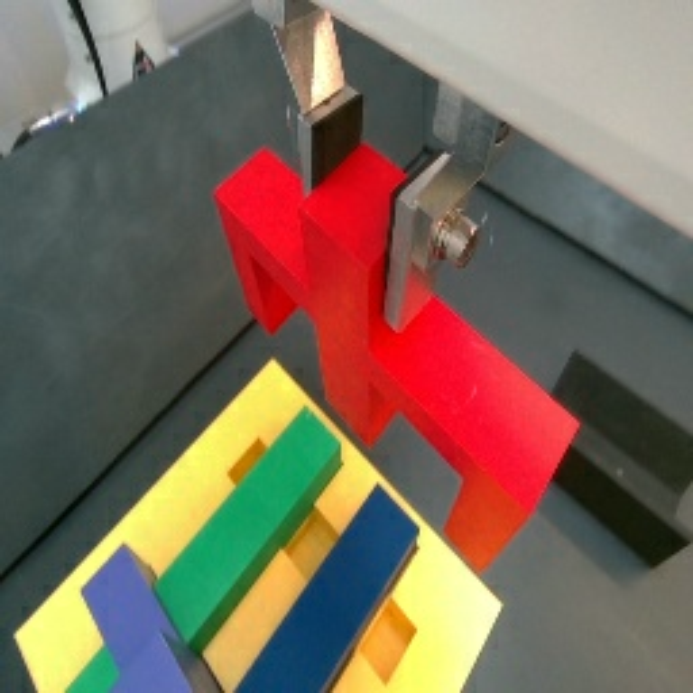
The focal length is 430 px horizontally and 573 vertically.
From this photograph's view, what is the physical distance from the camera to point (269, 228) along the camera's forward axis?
0.180m

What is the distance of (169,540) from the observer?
0.305 metres

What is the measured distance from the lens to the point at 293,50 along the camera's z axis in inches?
4.77

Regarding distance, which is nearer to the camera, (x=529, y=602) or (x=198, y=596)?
(x=198, y=596)

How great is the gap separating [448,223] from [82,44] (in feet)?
1.758

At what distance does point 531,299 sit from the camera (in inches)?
18.71

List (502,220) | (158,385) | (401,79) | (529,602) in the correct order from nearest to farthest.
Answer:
1. (529,602)
2. (158,385)
3. (502,220)
4. (401,79)

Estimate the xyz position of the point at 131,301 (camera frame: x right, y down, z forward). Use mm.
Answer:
(-193, -33, 393)

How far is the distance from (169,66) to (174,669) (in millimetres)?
390

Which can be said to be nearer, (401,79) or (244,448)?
(244,448)

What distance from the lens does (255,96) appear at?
0.458 metres

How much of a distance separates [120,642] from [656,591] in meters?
0.387

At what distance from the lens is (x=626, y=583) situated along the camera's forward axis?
33.6 centimetres

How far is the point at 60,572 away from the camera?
34.9 centimetres

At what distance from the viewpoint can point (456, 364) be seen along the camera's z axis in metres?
0.148

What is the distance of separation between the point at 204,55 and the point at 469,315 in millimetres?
343

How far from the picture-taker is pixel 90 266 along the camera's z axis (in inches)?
14.76

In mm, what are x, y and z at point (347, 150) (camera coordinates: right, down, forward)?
(3, -50, 143)

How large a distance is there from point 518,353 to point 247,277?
325 millimetres

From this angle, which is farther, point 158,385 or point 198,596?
point 158,385

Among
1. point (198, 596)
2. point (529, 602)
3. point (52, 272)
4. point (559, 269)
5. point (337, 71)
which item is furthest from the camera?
point (559, 269)

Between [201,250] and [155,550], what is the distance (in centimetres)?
22.3

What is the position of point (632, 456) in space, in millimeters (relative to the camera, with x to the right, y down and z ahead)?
(264, 72, 377)
